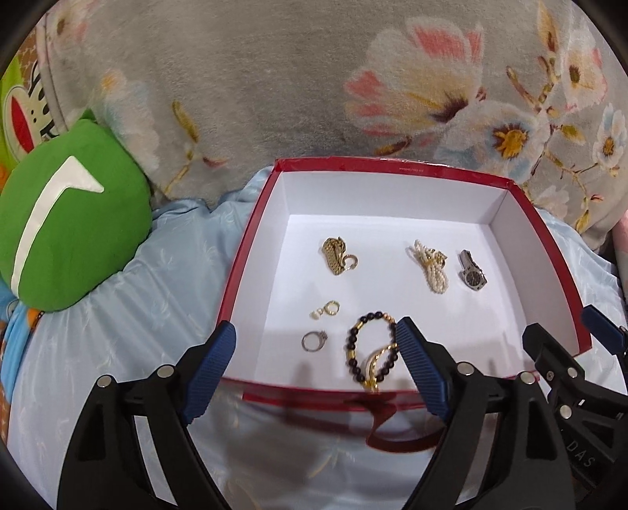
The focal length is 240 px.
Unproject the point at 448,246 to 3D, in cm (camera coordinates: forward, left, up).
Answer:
(28.2, -17.7, 1.0)

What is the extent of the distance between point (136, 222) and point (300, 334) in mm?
309

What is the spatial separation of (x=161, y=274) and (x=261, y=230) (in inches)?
6.34

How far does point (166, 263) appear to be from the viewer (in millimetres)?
280

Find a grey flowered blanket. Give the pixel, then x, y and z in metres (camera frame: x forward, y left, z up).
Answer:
(275, 86), at (0.236, 0.046, 0.201)

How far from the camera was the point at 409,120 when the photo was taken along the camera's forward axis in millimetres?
260

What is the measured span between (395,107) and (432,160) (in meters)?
0.107

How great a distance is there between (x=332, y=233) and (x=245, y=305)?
160 millimetres

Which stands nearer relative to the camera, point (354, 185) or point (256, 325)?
point (256, 325)

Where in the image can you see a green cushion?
(67, 220)

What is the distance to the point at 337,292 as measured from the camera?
25.1 centimetres

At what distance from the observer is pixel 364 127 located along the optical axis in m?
0.279

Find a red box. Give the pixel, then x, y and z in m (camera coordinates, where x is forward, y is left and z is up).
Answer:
(251,251), at (0.201, 0.053, 0.003)

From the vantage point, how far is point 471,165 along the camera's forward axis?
0.983 ft

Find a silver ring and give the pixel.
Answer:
(313, 339)

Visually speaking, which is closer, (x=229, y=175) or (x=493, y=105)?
(x=493, y=105)

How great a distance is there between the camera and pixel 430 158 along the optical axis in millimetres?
307

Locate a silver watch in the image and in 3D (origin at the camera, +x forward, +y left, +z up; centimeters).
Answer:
(473, 273), at (23.8, -18.7, -2.2)

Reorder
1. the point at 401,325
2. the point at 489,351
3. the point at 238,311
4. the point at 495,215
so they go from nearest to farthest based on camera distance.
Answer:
the point at 401,325 → the point at 238,311 → the point at 489,351 → the point at 495,215

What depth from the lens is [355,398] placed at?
12.3cm

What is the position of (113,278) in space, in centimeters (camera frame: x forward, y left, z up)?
(27.4, 30.6, -3.7)

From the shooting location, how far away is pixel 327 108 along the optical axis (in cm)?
26.1

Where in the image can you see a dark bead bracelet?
(363, 353)
